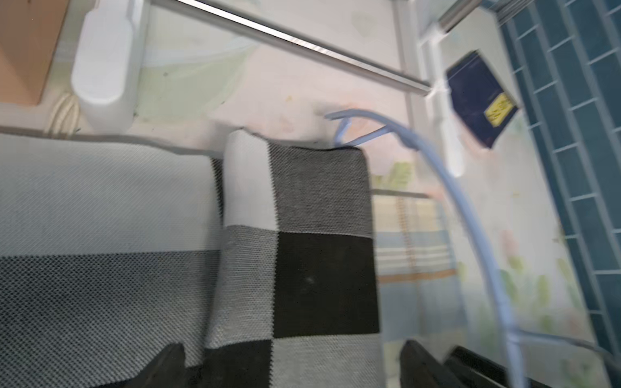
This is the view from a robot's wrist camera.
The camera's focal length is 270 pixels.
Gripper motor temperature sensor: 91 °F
**Question:** Tell which is farther away: the scarf at pixel 80,226 or the spot at 305,104.
**Answer:** spot at 305,104

**Question:** Does the spot at 330,226 fall at a range of less than 4 inches from the camera? Return a boolean.
**Answer:** False

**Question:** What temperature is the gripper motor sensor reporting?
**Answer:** The gripper motor sensor reports 91 °F.

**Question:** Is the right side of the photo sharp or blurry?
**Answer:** Blurry and out of focus

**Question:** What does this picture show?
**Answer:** It shows folded checked fabric on a floral-patterned surface, with a light blue curved object, a metal bar and a blue tile pattern around it.

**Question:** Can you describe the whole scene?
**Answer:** Folded fabric in black, grey and white checks lies on a pale surface with a faded floral pattern, next to a lighter plaid cloth. A light blue curved piece that looks like part of a plastic hanger arcs over the right side, and a metal bar with white end pieces runs across the top. Blue tile-patterned material is visible at the right edge, with a small dark blue and yellow item near it.

